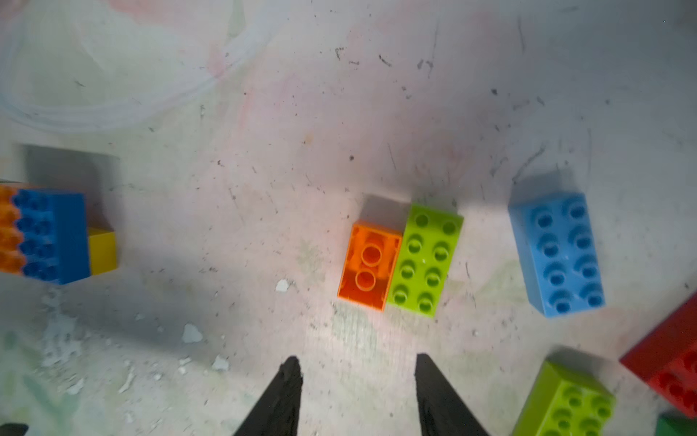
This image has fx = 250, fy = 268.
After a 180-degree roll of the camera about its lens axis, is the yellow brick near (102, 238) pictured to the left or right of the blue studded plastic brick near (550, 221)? right
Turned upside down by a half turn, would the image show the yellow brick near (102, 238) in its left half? no
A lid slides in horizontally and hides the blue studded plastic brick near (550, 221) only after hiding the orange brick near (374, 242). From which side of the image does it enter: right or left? left
